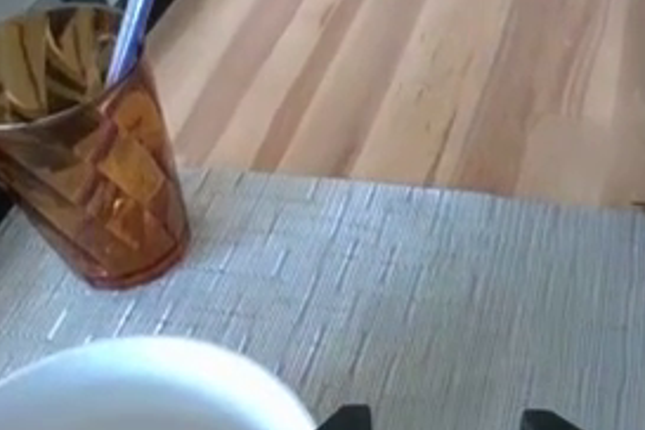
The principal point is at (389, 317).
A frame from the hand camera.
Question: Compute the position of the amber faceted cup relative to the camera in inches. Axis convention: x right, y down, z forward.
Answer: (-5.1, -2.8, 12.3)

